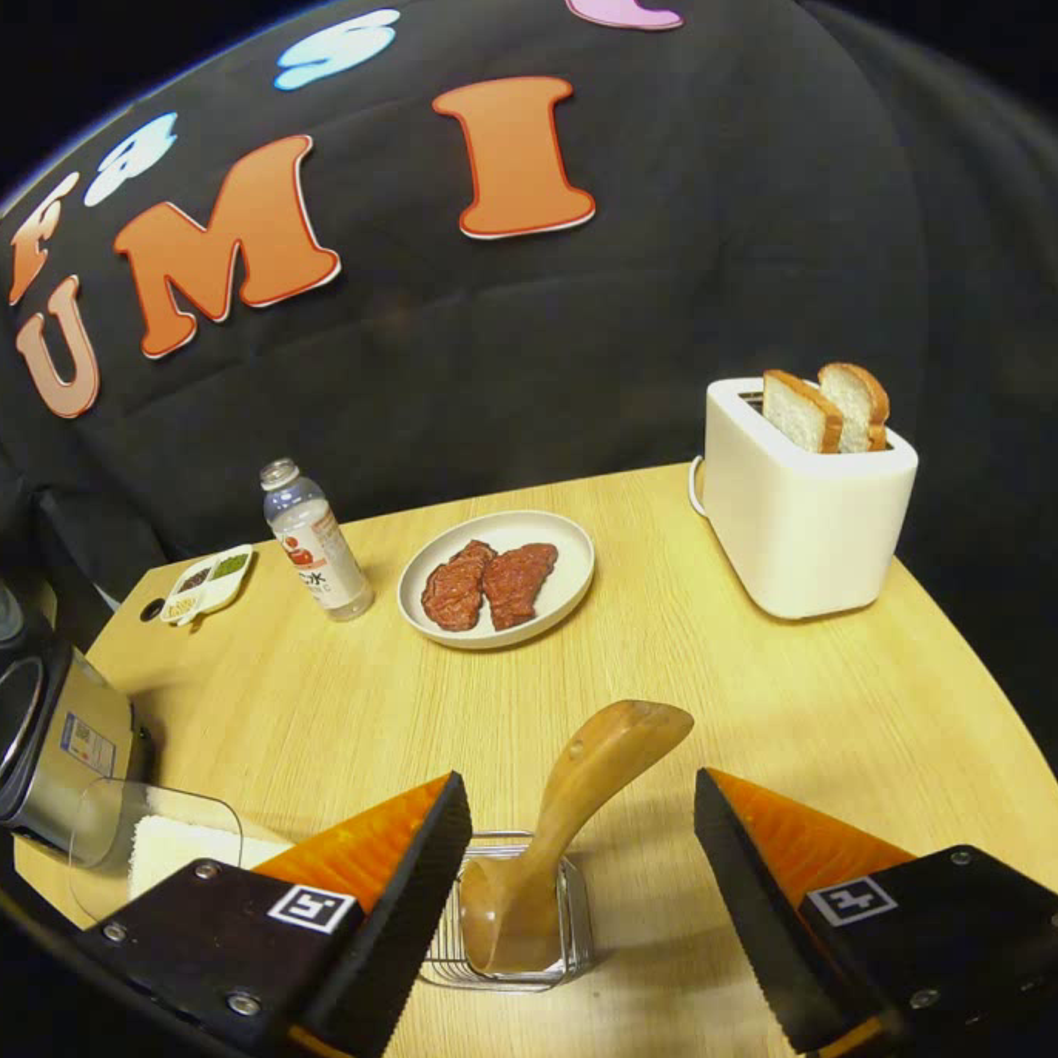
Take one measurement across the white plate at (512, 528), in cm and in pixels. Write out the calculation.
Physical size ≈ 19.7 cm
Opposite edges: (400, 604), (594, 555)
Size in the image = sqrt((594 - 400)^2 + (604 - 555)^2) = 200 px
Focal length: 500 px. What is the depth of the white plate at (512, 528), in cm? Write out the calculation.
Depth = focal length * physical size / size in the image = 500 * 19.7 / 200 = 49.2 cm
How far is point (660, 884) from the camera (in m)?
0.226
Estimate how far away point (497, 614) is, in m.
0.423
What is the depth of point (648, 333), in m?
0.544
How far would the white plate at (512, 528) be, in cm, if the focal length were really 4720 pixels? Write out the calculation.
Depth = focal length * physical size / size in the image = 4720 * 19.7 / 200 = 464.9 cm
